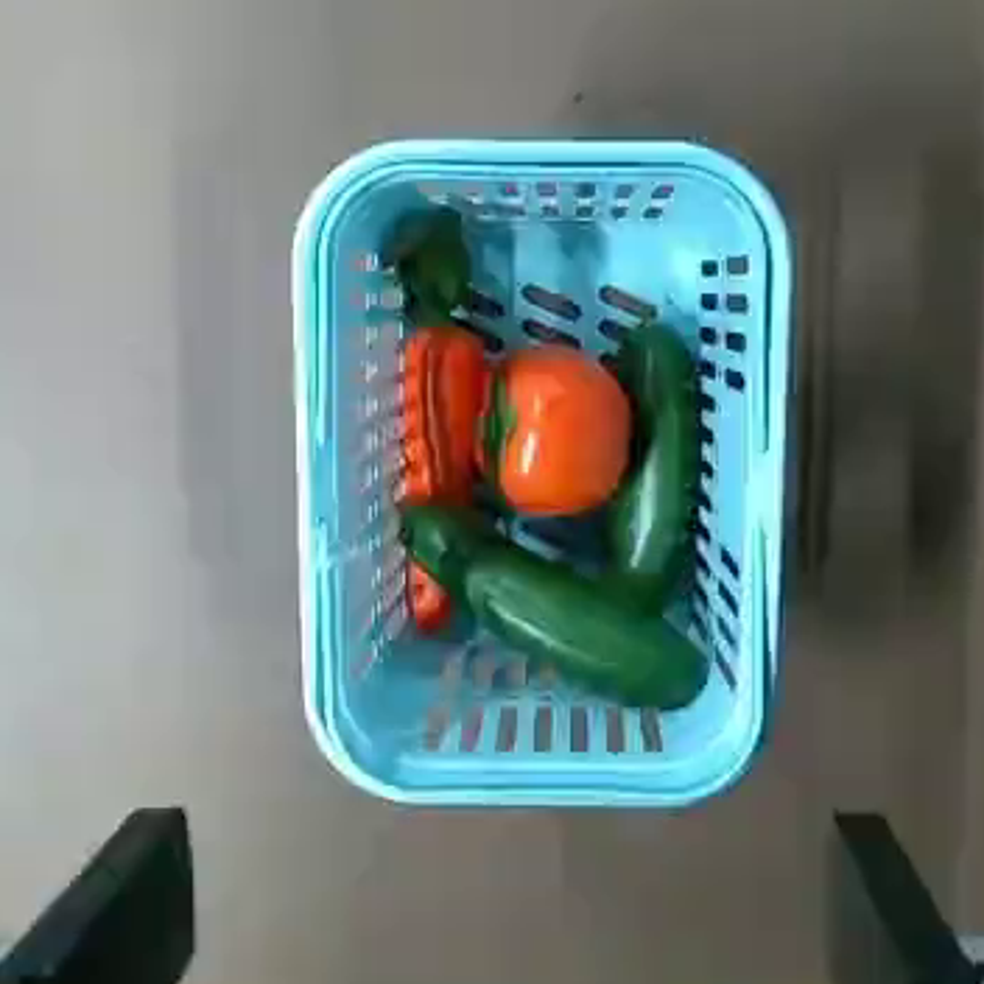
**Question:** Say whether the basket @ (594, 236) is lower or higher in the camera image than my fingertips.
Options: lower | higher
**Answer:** higher

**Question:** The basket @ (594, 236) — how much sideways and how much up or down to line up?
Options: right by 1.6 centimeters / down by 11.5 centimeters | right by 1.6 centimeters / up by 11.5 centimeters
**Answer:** right by 1.6 centimeters / up by 11.5 centimeters

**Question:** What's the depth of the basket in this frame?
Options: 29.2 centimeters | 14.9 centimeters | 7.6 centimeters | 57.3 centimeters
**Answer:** 57.3 centimeters

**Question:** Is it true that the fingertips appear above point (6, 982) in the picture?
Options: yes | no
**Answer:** yes

